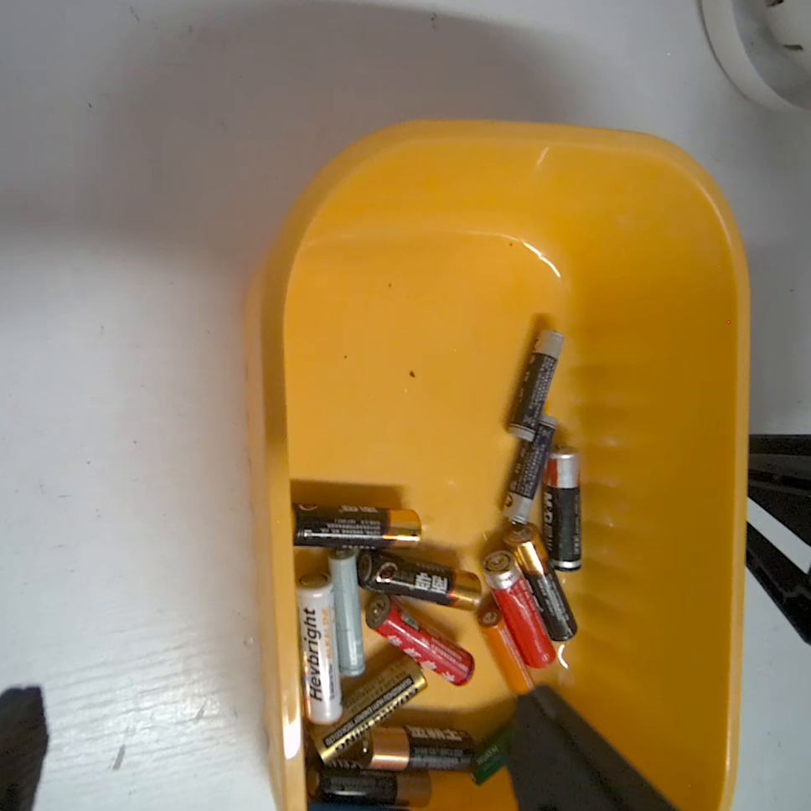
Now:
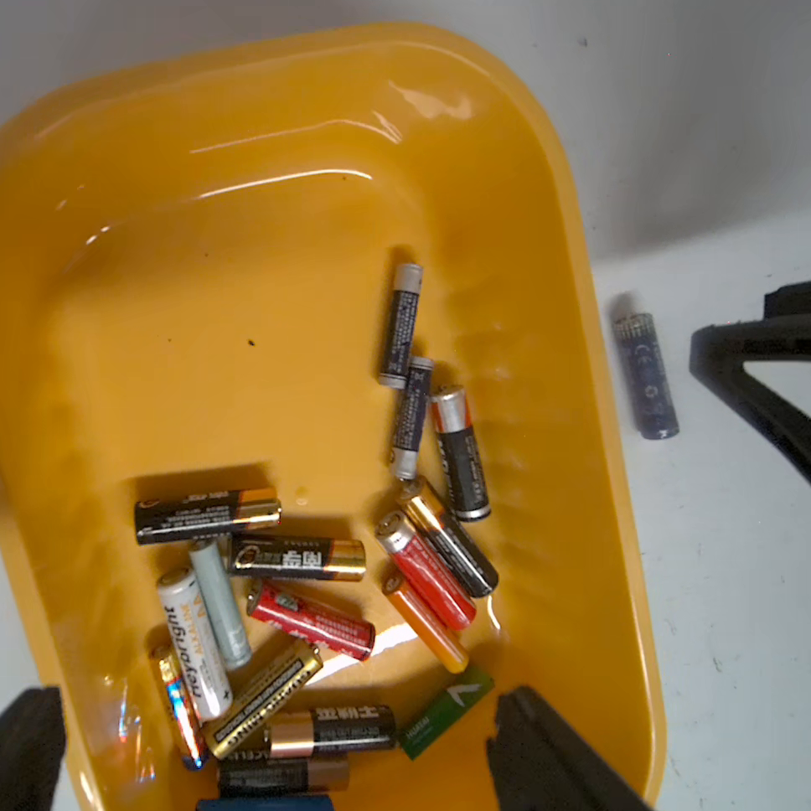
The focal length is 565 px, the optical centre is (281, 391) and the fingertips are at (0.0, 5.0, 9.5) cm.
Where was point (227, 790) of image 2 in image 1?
[326, 795]
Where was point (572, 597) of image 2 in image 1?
[650, 649]
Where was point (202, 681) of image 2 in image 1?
[325, 685]
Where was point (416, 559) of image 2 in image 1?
[520, 598]
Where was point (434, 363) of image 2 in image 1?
[557, 423]
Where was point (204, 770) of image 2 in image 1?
[312, 772]
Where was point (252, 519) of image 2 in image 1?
[398, 538]
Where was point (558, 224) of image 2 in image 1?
[731, 329]
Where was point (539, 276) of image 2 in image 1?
[691, 367]
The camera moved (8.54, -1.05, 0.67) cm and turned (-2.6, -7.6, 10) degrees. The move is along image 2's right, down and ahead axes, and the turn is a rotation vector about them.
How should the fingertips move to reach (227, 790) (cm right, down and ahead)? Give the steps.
Match in image 1: (326, 795)
Lens distortion: small
With the camera's turn undone = (326, 795) rotated by (2.6, 7.6, -10) degrees = (468, 748)
Parallax in x = 468 − 227 = 241 px
Pixels from centre = 468 − 281 = 187 px
Depth = (focal length × move right − pixels from centre × move ahead) / parallax = (565 × 8.54 − 187 × 0.67) / 241 = (4825.1 − 125.29) / 241 = 4699.81 / 241 = 19.5 cm
Right of the camera ≈ -1.8 cm
Down from the camera ≈ 12.9 cm
From the fingertips = (right, down, depth) − fingertips = (-1.8, 12.9, 19.5) − (0.0, 5.0, 9.5) = (-1.8, 7.9, 10.0) cm
Would closing now pinch that exact spot? no
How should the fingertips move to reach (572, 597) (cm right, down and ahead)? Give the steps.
Match in image 1: (650, 649)
Lens distortion: small
With the camera's turn undone = (650, 649) rotated by (2.6, 7.6, -10) degrees = (802, 565)
Parallax in x = 802 − 572 = 230 px
Pixels from centre = 802 − 281 = 521 px
Depth = (focal length × move right − pixels from centre × move ahead) / parallax = (565 × 8.54 − 521 × 0.67) / 230 = (4825.1 − 349.07) / 230 = 4476.03 / 230 = 19.5 cm
Right of the camera ≈ 10.1 cm
Down from the camera ≈ 6.7 cm
From the fingertips = (right, down, depth) − fingertips = (10.1, 6.7, 19.5) − (0.0, 5.0, 9.5) = (10.1, 1.7, 10.0) cm
Would closing now pinch that exact spot? no
